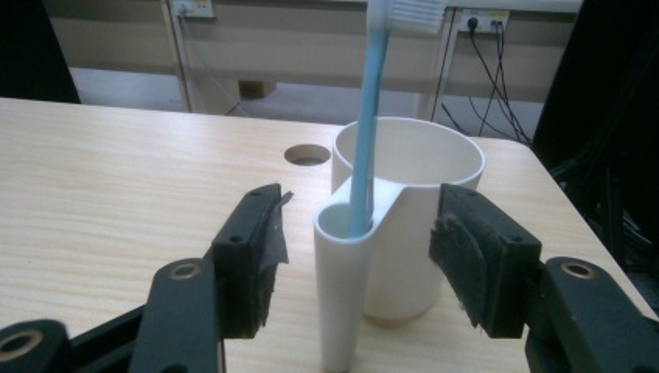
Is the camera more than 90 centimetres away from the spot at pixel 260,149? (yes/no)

no

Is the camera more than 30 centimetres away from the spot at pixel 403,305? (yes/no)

no

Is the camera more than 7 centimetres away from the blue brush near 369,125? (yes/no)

yes

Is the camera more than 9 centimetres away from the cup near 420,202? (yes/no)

yes

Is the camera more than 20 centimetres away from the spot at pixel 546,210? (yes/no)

yes

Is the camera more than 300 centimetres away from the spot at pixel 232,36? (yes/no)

no

